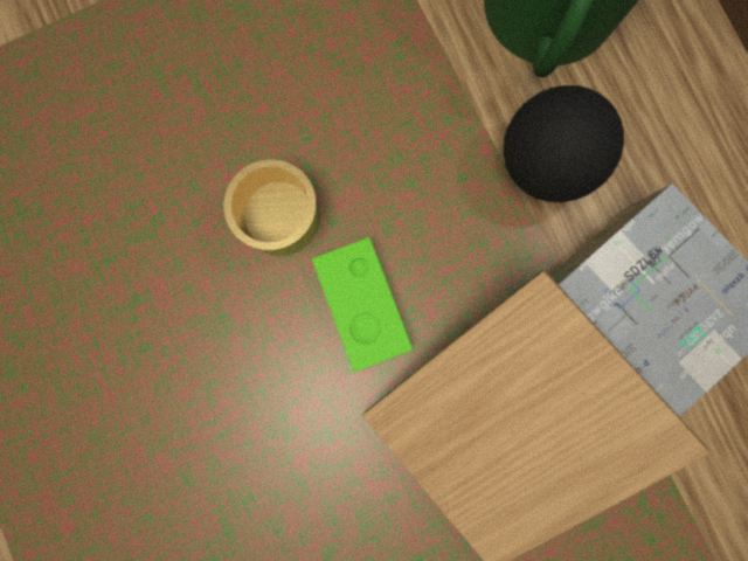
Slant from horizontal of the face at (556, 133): 25 degrees
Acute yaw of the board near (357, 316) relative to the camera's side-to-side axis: 69 degrees
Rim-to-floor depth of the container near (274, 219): 1.0 inches
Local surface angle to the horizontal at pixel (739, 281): 0 degrees
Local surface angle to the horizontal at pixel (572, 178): 53 degrees
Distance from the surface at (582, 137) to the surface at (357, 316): 6.3 inches
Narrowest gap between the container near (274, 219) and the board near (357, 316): 0.4 inches
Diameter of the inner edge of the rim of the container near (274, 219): 1.8 inches
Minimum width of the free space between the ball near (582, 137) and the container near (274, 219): 4.5 inches
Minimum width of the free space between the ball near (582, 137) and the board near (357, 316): 3.7 inches
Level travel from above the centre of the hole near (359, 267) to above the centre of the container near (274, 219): 2.5 inches
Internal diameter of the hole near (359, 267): 0.5 inches
